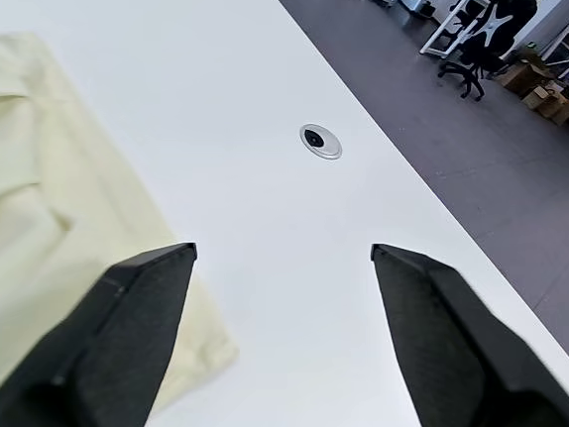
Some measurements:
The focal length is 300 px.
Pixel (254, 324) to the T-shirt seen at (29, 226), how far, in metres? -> My estimate is 0.156 metres.
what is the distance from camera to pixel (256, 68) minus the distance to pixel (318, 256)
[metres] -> It's 0.149 metres farther away.
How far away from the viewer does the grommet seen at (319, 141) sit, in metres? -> I'd say 0.376 metres.
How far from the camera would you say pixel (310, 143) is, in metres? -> Looks like 0.366 metres.
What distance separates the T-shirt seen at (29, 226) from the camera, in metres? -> Approximately 0.188 metres.
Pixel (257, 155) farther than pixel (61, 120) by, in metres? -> Pixel (257, 155) sits 0.072 metres further back.
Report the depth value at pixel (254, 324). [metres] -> Looks like 0.208 metres.
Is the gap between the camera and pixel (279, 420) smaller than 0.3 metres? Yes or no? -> Yes.
